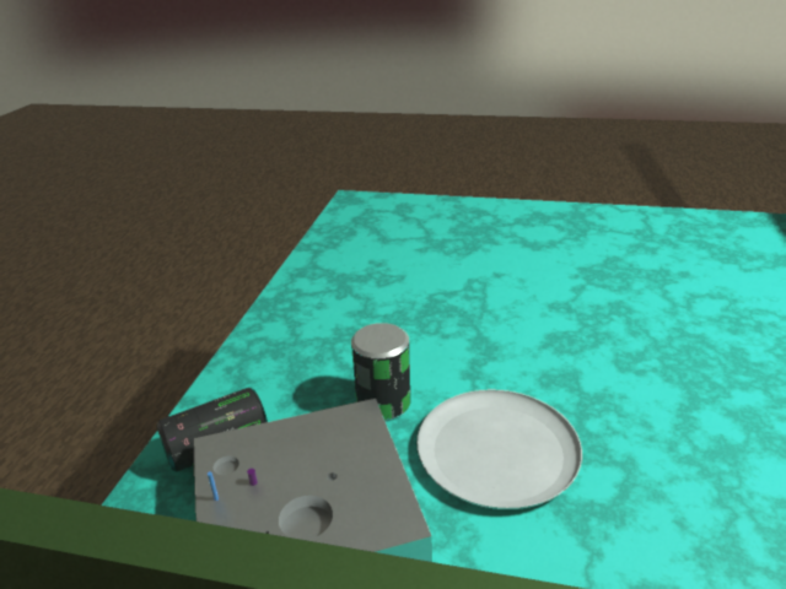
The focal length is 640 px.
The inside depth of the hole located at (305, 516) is 1.7 centimeters.
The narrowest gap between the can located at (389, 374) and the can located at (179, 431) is 12.0 centimeters.
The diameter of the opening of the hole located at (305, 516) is 5.4 centimeters.
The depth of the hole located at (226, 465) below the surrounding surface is 0.8 centimeters.
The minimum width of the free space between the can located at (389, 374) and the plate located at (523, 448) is 3.6 centimeters.
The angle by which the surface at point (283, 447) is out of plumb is 90°.
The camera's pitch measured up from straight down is 58°.
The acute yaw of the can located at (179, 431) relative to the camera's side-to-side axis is 30°.
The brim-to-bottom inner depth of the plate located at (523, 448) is 1.4 centimeters.
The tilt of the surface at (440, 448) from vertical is 89°.
